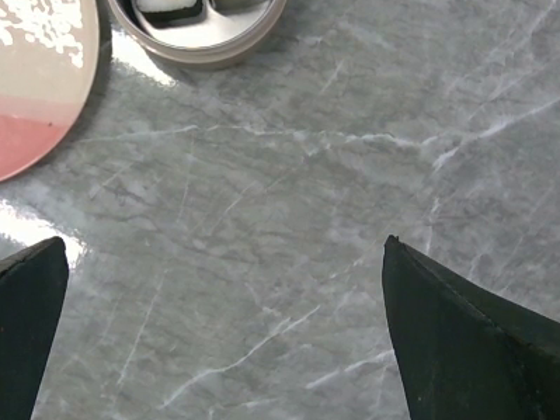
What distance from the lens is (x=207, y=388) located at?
1.275ft

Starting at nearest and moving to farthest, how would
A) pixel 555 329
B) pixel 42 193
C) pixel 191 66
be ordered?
pixel 555 329 < pixel 191 66 < pixel 42 193

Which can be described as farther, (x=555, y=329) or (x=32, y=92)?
(x=32, y=92)

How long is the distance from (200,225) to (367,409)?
173mm

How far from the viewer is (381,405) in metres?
0.396

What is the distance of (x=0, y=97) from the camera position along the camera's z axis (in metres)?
0.361

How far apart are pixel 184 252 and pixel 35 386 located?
0.837 ft

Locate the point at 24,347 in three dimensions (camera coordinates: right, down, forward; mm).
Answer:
(-57, 30, 119)

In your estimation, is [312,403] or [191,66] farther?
[312,403]

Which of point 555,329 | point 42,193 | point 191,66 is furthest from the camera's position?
point 42,193

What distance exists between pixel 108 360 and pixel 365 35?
0.288m

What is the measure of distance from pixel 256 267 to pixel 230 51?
0.147m

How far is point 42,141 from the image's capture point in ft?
1.187

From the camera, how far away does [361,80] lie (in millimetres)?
382

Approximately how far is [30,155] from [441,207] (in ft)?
0.932

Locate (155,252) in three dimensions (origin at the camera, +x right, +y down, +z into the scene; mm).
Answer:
(-87, 29, 381)

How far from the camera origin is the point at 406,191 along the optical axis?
0.389m

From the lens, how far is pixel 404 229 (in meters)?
0.390

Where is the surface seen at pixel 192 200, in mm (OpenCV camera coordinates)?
(-61, -7, 381)

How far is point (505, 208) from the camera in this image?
0.393 metres

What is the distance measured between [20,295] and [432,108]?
1.073 feet

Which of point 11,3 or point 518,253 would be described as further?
point 518,253

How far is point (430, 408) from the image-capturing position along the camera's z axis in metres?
0.115
